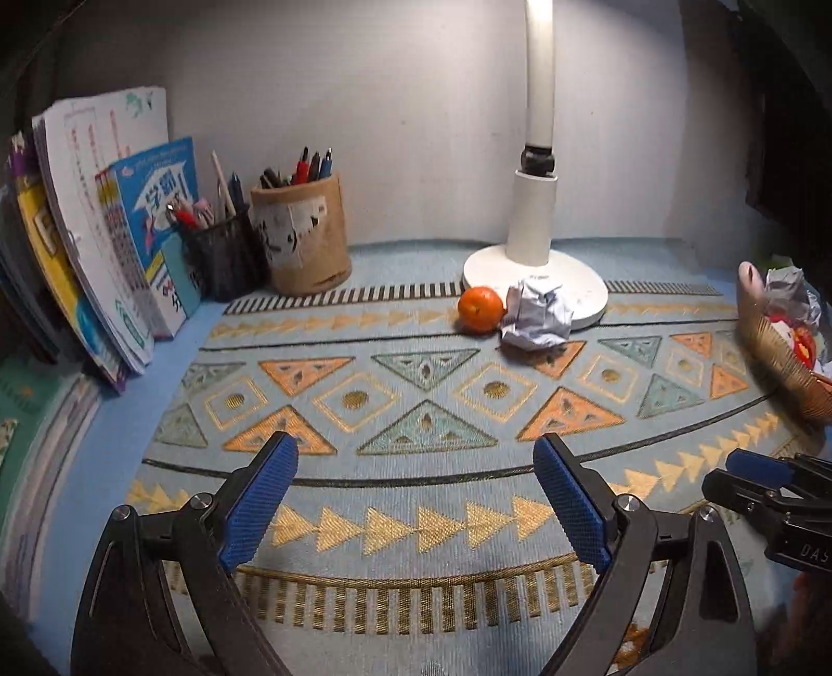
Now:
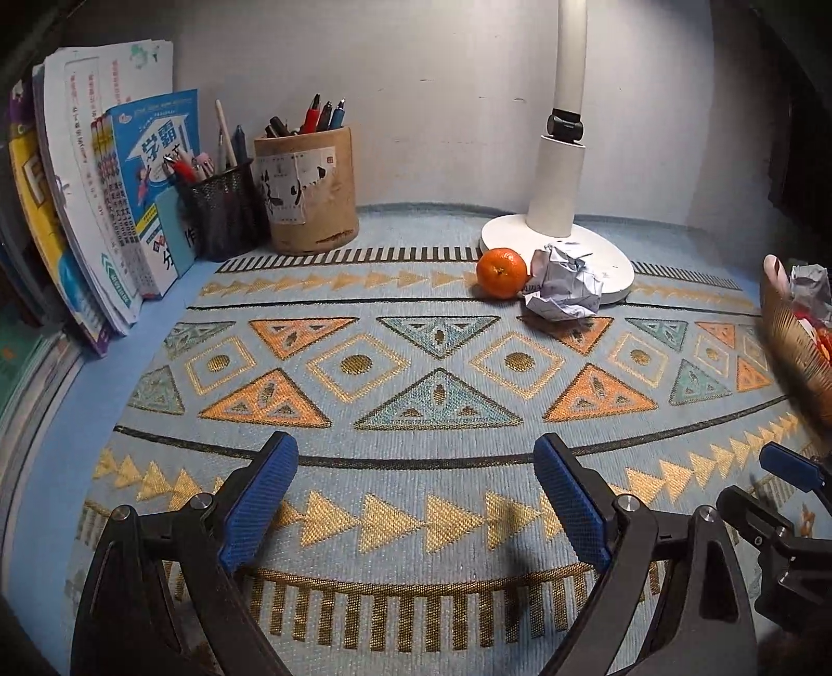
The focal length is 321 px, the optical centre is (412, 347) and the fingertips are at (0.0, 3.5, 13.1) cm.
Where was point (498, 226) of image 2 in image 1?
[480, 260]
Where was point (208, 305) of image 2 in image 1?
[219, 347]
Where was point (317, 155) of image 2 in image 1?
[310, 205]
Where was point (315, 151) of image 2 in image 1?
[308, 201]
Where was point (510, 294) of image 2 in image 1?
[489, 327]
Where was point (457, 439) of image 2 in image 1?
[442, 459]
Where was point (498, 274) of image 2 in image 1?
[476, 311]
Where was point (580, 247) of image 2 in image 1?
[551, 281]
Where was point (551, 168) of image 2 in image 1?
[526, 202]
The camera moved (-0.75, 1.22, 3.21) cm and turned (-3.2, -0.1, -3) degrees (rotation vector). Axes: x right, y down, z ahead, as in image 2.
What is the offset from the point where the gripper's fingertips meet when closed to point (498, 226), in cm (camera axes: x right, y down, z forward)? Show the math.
Match in image 1: (480, 260)
Lens distortion: too large to triangulate
Estimated depth ≈ 30.1 cm
Right of the camera ≈ 8.8 cm
Down from the camera ≈ -12.2 cm
From the fingertips = (right, down, depth) - fingertips = (8.8, -12.2, 30.1) - (0.0, 3.5, 13.1) = (8.8, -15.7, 17.0) cm
If I closed now, would that point be between the fingertips? no
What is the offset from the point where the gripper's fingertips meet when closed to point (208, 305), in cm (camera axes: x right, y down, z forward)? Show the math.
Match in image 1: (219, 347)
Lens distortion: too large to triangulate
Estimated depth ≈ 24.1 cm
Right of the camera ≈ -18.1 cm
Down from the camera ≈ -3.7 cm
From the fingertips = (right, down, depth) - fingertips = (-18.1, -3.7, 24.1) - (0.0, 3.5, 13.1) = (-18.1, -7.2, 11.0) cm
If I closed now, would that point be between the fingertips? no
